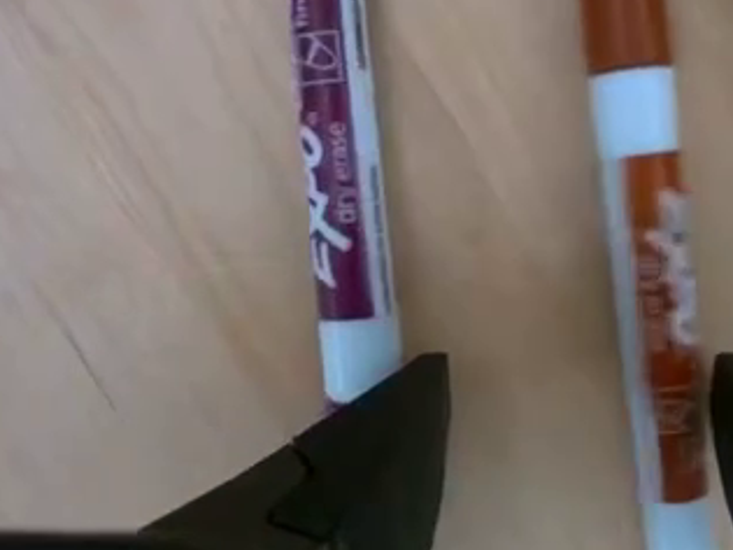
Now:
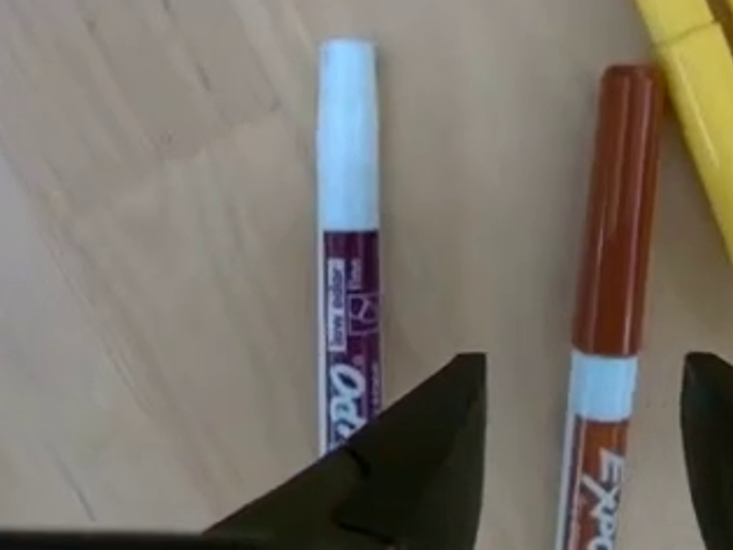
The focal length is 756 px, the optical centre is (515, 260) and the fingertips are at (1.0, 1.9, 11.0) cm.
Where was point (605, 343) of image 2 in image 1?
[625, 52]
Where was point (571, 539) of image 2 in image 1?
[645, 319]
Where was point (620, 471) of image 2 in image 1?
[685, 216]
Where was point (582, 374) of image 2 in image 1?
[607, 105]
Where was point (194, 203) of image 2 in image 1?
out of view
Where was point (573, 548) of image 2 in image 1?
[650, 333]
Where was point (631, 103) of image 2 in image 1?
out of view
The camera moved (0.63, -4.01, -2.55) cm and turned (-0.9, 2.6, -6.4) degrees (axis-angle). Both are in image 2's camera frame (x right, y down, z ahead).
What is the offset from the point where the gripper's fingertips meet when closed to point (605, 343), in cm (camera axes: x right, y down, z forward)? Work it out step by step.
In image 1: (625, 52)
Lens distortion: small
Without the rotation = (625, 52) rotated by (0.9, -2.6, 6.4) degrees = (614, 52)
Parallax in y = 52 - 343 = -291 px
Pixels from centre = 52 - 260 = -208 px
Depth = (focal length * move down - pixels from centre * move ahead) / parallax = (756 * (-4.01) - (-208) * (-2.55)) / (-291) = (-3031.56 - 530.4) / (-291) = -3561.96 / (-291) = 12.2 cm
Right of the camera = (x - centre x) * depth / focal length = (605 - 515) * 12.2 / 756 = 1.5 cm
Down from the camera = (y - centre y) * depth / focal length = (343 - 260) * 12.2 / 756 = 1.3 cm
From the fingertips = (right, down, depth) - fingertips = (1.5, 1.3, 12.2) - (1.0, 1.9, 11.0) = (0.5, -0.6, 1.2) cm
Between the fingers? maybe
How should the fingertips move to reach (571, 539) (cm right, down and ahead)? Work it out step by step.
In image 1: (645, 319)
Lens distortion: small
Without the rotation = (645, 319) rotated by (0.9, -2.6, 6.4) degrees = (603, 319)
Parallax in y = 319 - 539 = -220 px
Pixels from centre = 319 - 260 = 59 px
Depth = (focal length * move down - pixels from centre * move ahead) / parallax = (756 * (-4.01) - 59 * (-2.55)) / (-220) = (-3031.56 - (-150.45)) / (-220) = -2881.11 / (-220) = 13.1 cm
Right of the camera = (x - centre x) * depth / focal length = (571 - 515) * 13.1 / 756 = 1.0 cm
Down from the camera = (y - centre y) * depth / focal length = (539 - 260) * 13.1 / 756 = 4.8 cm
From the fingertips = (right, down, depth) - fingertips = (1.0, 4.8, 13.1) - (1.0, 1.9, 11.0) = (0.0, 2.9, 2.1) cm
Between the fingers? no
